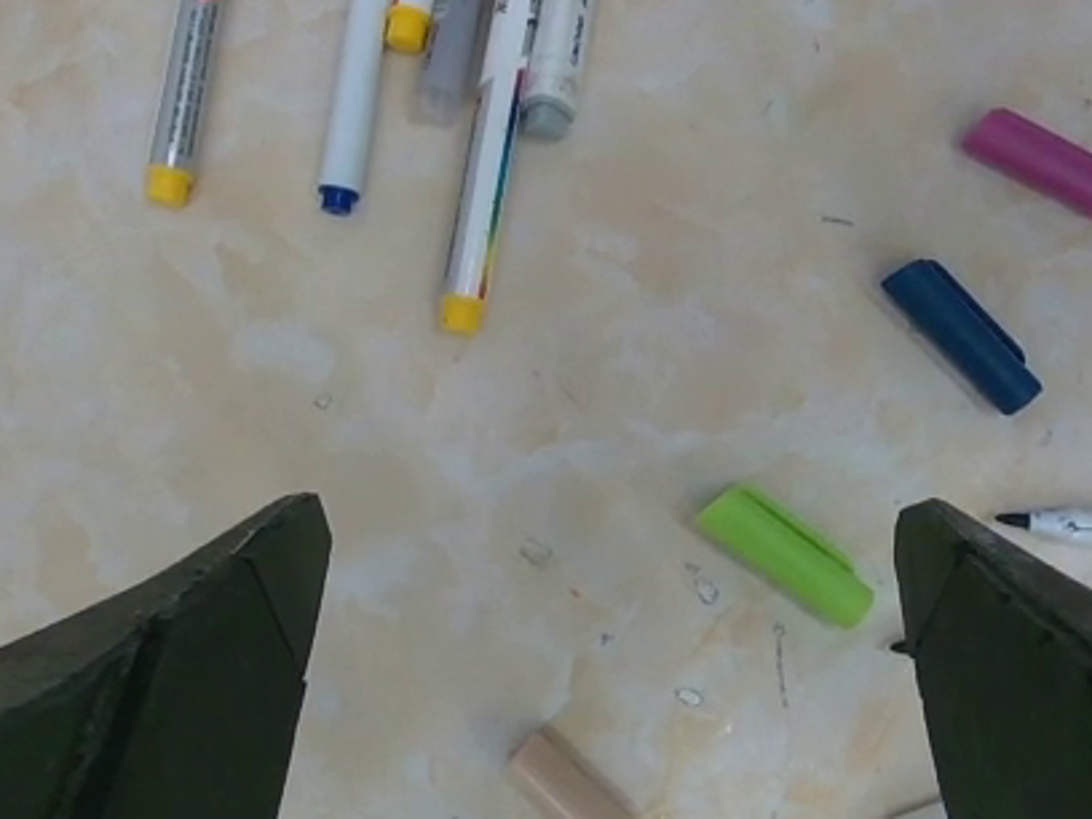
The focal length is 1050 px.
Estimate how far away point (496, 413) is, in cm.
24.5
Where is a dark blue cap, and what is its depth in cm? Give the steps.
Location: (948, 314)
Edge pixels: (903, 268), (1028, 400)
Span in the image = sqrt((1028 - 903)^2 + (400 - 268)^2) = 182 px
Real span ≈ 4.1 cm
Distance = focal length * real span / span in the image = 1050 * 4.1 / 182 = 23.7 cm
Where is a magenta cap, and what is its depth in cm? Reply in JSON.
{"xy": [1007, 140], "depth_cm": 24.0}
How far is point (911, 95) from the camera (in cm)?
25.2
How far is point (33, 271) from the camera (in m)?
0.25
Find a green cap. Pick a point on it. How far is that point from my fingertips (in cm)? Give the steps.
Where the fingertips would meet: pixel (614, 530), depth ≈ 14.9 cm
Green cap: pixel (745, 520), depth ≈ 23.1 cm
Ahead = object depth - fingertip depth = 23.1 - 14.9 = 8.2 cm
Right of the fingertips ≈ 2.9 cm
Down from the fingertips ≈ 0.9 cm
Straight-line distance = sqrt(ahead^2 + right^2 + down^2) = sqrt(8.2^2 + 2.9^2 + 0.9^2) = 8.7 cm
